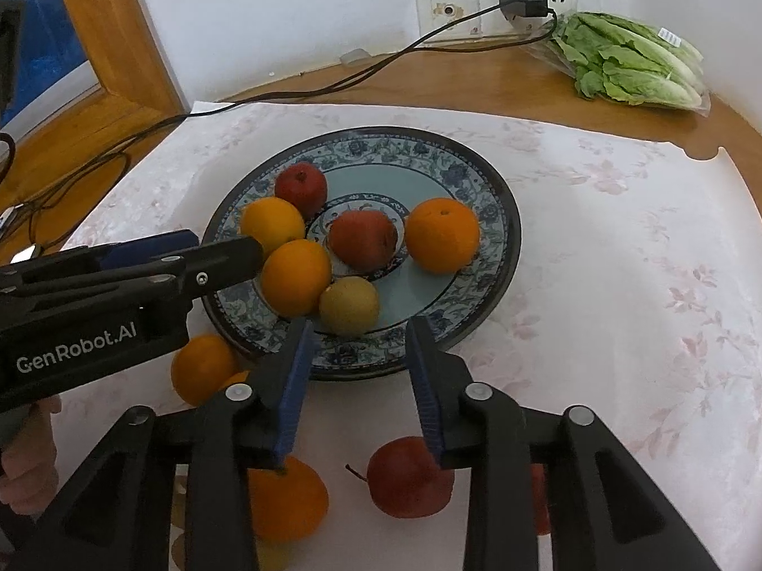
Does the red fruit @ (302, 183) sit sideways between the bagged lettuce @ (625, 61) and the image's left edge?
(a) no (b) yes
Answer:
(b)
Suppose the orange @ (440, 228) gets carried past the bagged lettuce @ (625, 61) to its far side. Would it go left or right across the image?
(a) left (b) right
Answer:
(b)
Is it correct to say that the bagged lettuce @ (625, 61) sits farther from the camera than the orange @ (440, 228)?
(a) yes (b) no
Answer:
(a)
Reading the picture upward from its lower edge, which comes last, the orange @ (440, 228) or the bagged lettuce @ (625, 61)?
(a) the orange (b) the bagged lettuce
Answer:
(b)
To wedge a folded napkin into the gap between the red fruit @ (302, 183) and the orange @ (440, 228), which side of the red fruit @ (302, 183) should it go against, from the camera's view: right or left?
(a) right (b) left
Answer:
(a)
